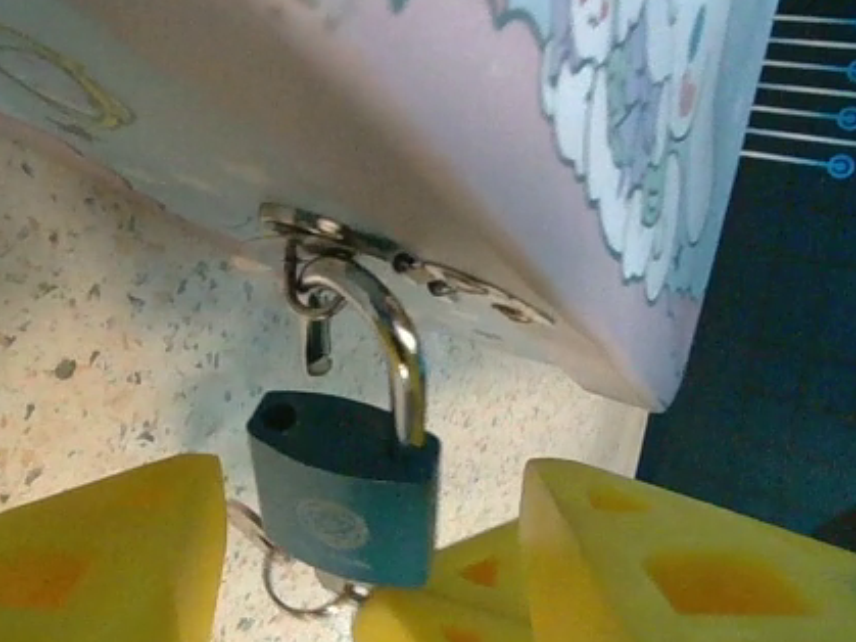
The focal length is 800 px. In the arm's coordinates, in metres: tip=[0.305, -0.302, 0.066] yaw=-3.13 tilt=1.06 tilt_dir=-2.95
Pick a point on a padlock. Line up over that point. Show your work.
Padlock: pixel (346, 489)
Spot straight below the gripper: (332, 482)
Error right in the image ≈ 0.002 m
Error up in the image ≈ -0.001 m
Image right, in the arm's axes = (cos(yaw), sin(yaw)) = (cos(-3.13), sin(-3.13)) = (-1.000, -0.012)
Image up, in the arm's axes = (-sin(yaw), cos(yaw)) = (0.012, -1.000)
Move = error right * image right + error up * image up = 0.002 * (-1.000, -0.012) + (-0.001) * (0.012, -1.000) = (-0.002, 0.001) m
New position = tip + move = (0.305, -0.302) + (-0.002, 0.001) = (0.303, -0.301) m
Distance to move = sqrt((-0.002)^2 + 0.001^2) = 0.002 m
Lined up before the move (within 0.02 m)? 0.002 < 0.02, so yes
